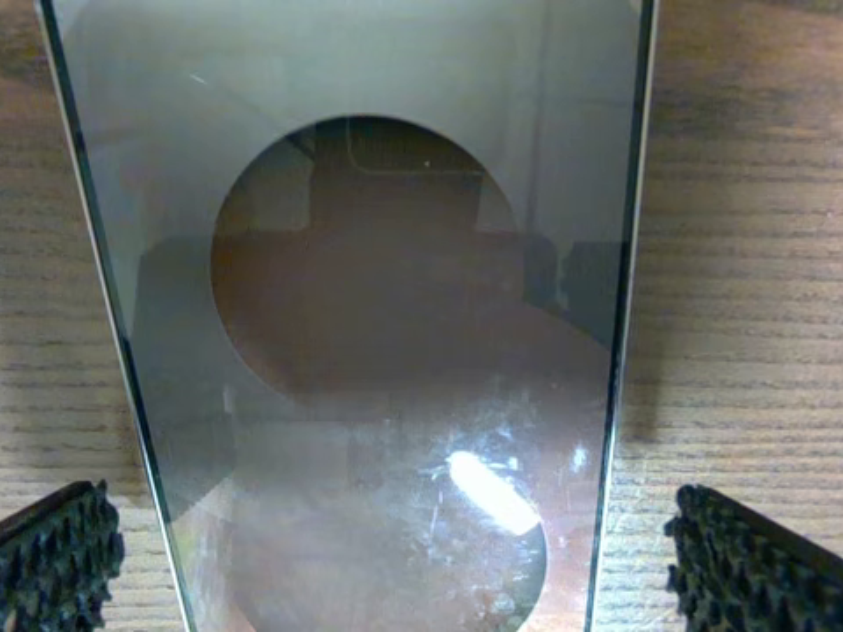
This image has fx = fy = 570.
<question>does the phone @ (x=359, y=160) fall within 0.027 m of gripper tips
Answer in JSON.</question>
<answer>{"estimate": false}</answer>
